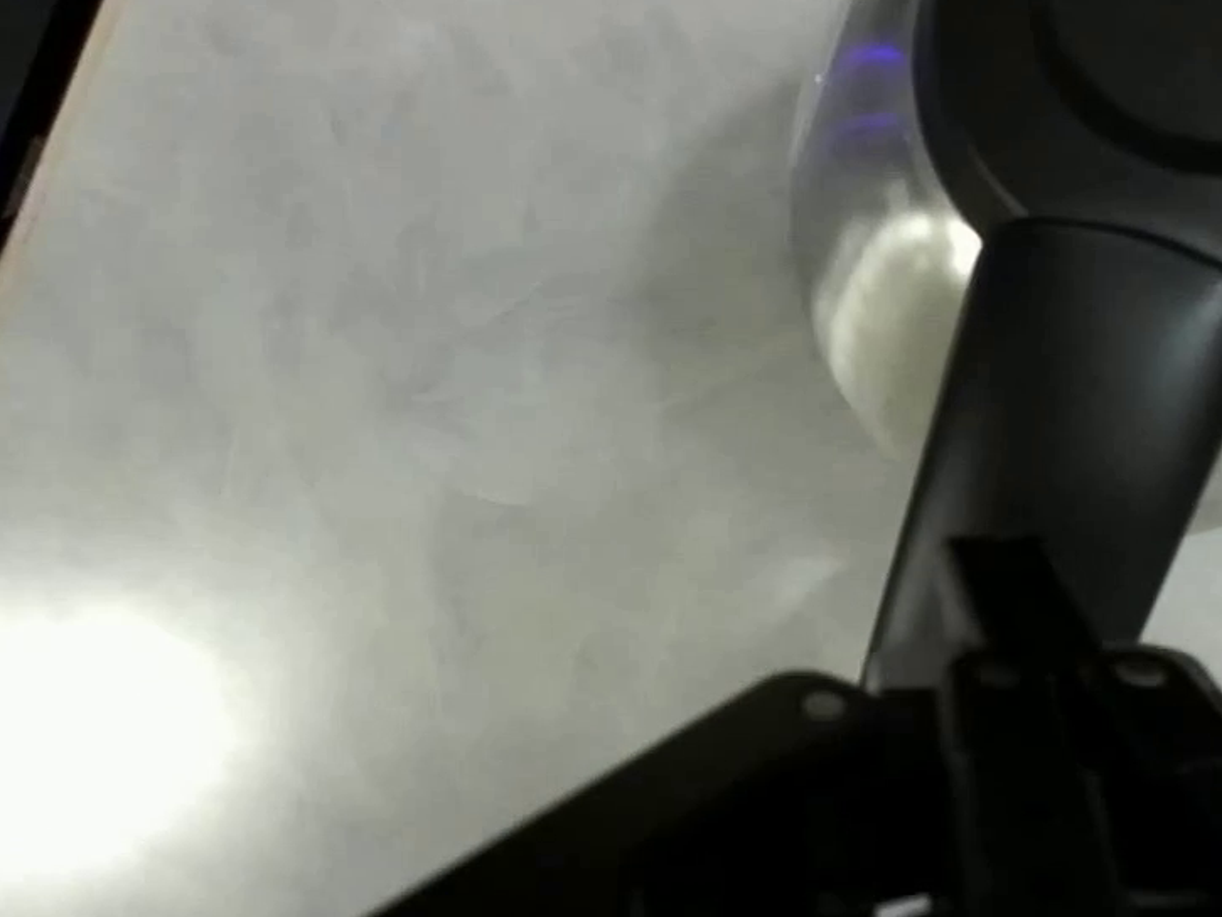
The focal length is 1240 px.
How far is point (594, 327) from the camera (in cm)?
42.1
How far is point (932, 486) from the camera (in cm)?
18.6
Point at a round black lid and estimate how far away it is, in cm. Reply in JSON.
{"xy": [1217, 36], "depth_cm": 17.7}
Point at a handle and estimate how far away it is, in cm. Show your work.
Position in the image: (1111, 331)
Opposite edges: (927, 439), (1192, 516)
Size in pixels = √((1192 − 927)² + (516 − 439)²) = 276 px
Physical size ≈ 4.0 cm
Depth = focal length × physical size / size in pixels = 1240 × 4.0 / 276 = 18.0 cm
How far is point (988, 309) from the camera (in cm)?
18.4
